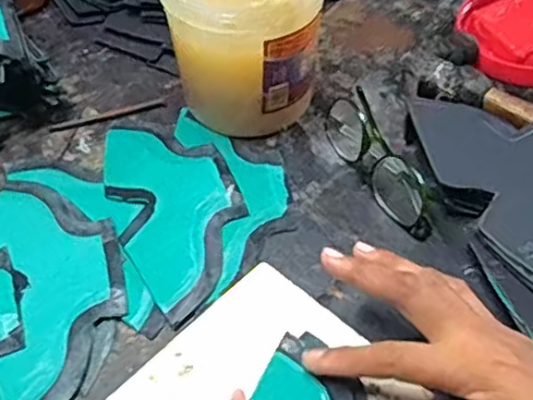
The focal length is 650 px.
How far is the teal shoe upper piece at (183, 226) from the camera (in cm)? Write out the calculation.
Edges: (110, 130), (208, 298)
True size: about 14.4 cm
Apparent size = sqrt((208 - 110)^2 + (298 - 130)^2) = 194 px
Depth = focal length * true size / apparent size = 650 * 14.4 / 194 = 48.2 cm
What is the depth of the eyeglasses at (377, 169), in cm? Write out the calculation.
Edges: (334, 99), (428, 236)
True size: about 12.4 cm
Apparent size = sqrt((428 - 334)^2 + (236 - 99)^2) = 166 px
Depth = focal length * true size / apparent size = 650 * 12.4 / 166 = 48.6 cm
